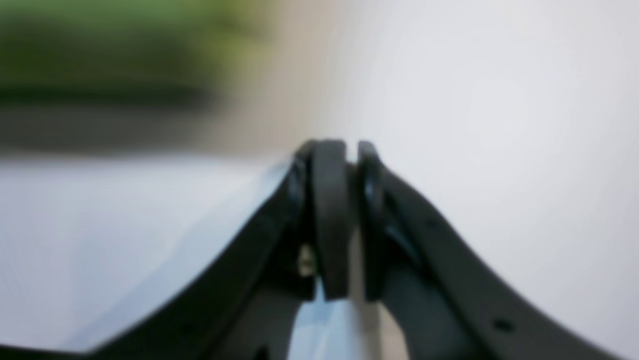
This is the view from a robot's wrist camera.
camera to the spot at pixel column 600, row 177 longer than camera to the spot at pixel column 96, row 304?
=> No
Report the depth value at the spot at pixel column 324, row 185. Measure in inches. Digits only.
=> 3.8
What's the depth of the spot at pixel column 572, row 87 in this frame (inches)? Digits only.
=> 4.2
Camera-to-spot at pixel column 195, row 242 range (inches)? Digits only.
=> 4.9
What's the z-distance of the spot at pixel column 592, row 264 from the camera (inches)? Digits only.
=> 4.3
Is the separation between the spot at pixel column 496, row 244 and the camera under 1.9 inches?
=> No
